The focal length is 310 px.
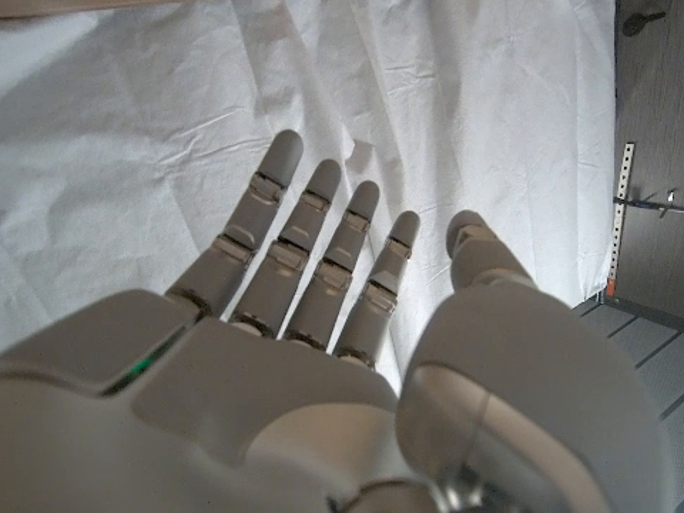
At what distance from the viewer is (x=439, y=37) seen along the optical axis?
630 millimetres

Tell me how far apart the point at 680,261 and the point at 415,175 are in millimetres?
1942

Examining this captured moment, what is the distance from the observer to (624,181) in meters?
1.805

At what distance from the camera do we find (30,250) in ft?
1.440

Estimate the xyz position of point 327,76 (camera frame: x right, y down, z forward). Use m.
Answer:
(-0.026, -0.288, 0.554)

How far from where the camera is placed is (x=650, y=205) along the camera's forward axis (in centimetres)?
170.3

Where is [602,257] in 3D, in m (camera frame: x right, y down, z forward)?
(0.848, 0.003, 1.024)

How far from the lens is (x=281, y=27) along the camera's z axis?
50.6cm

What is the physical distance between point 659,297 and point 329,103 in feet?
7.470

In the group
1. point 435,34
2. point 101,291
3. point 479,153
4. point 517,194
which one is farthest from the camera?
point 517,194

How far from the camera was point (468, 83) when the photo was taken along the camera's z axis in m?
0.669

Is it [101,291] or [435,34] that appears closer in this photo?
[101,291]

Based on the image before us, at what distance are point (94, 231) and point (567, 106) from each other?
1.035 metres

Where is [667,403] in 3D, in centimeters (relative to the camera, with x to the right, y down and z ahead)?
(148.8, 62.5, 141.9)

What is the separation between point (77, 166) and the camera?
434 millimetres

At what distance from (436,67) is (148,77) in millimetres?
516

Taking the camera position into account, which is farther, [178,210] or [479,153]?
[479,153]

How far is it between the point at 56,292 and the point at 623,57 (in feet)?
8.111

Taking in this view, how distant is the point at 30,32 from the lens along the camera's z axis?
1.285ft

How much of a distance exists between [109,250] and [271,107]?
1.059ft

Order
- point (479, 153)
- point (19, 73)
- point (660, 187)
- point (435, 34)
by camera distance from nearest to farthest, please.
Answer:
point (19, 73)
point (435, 34)
point (479, 153)
point (660, 187)

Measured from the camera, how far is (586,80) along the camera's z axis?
0.805 meters

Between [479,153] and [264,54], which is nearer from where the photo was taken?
[264,54]
